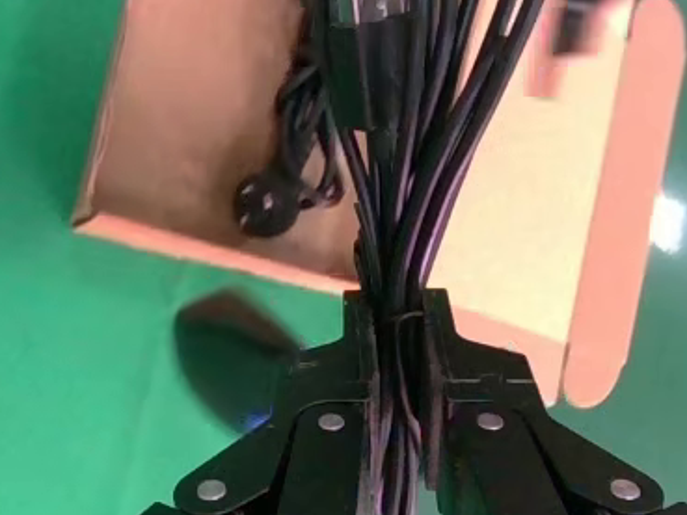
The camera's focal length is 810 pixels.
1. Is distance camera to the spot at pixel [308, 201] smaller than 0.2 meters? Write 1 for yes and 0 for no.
0
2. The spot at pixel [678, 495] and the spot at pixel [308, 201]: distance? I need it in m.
0.388 meters
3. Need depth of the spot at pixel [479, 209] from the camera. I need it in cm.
53.1 centimeters
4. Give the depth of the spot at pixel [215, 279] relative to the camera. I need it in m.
0.446 meters
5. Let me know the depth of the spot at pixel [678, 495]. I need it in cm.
62.0 centimeters
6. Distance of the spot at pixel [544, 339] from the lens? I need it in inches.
21.9 inches
